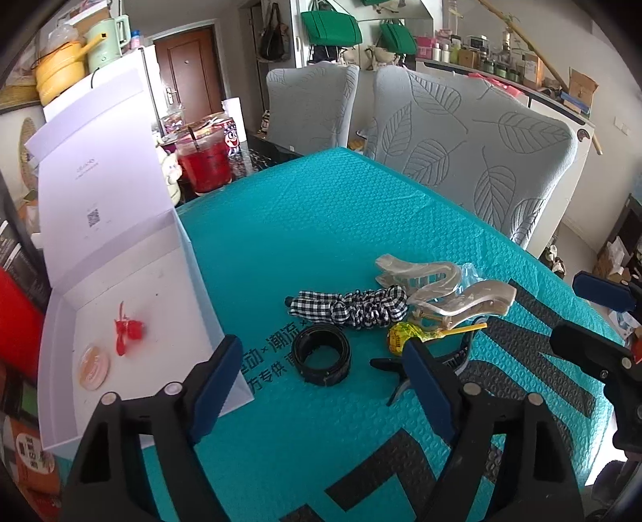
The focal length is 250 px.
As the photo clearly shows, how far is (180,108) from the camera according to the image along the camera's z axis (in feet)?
1.818

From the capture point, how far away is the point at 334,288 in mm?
229

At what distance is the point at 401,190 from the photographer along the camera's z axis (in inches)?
12.71

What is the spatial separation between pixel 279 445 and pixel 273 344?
8.3 centimetres

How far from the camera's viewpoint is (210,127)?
38.3cm

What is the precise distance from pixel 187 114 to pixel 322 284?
3949 millimetres

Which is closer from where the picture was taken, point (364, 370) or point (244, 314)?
point (364, 370)

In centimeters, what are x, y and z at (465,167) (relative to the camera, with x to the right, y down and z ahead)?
(27.7, -19.7, 37.8)

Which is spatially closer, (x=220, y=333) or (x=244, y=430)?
(x=244, y=430)

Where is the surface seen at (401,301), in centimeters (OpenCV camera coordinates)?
(6.2, 2.2, 17.7)

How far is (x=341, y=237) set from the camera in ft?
0.905

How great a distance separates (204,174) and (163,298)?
9.10 inches

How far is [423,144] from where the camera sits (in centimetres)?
42.0

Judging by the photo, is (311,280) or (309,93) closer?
(311,280)

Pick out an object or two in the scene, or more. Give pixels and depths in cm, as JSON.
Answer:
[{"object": "white box", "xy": [133, 289], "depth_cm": 23.8}, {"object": "teal mat", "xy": [321, 225], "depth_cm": 29.0}]

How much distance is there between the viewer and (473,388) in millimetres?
67

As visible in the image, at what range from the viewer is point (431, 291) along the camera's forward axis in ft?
0.568

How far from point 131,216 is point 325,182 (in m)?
0.270
